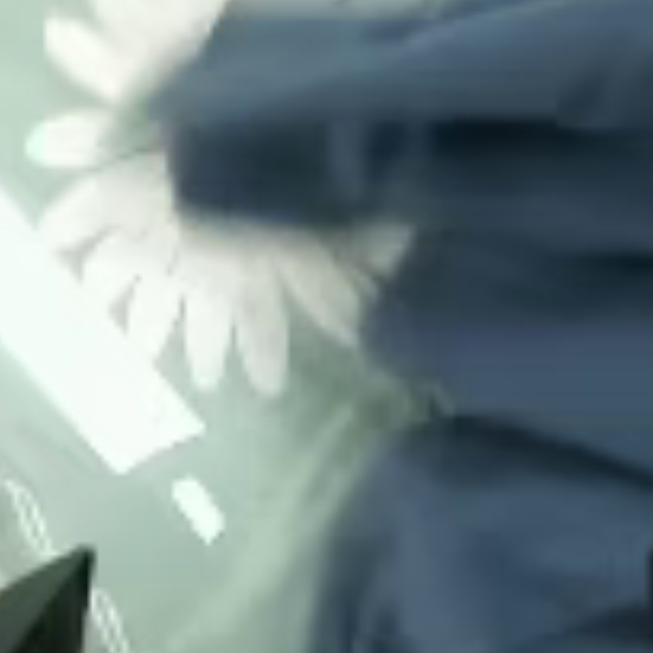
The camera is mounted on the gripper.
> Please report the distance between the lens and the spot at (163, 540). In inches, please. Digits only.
15.5
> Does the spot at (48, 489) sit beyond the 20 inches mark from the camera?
No
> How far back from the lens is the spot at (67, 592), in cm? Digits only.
18.1
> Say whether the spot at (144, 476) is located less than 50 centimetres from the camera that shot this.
Yes
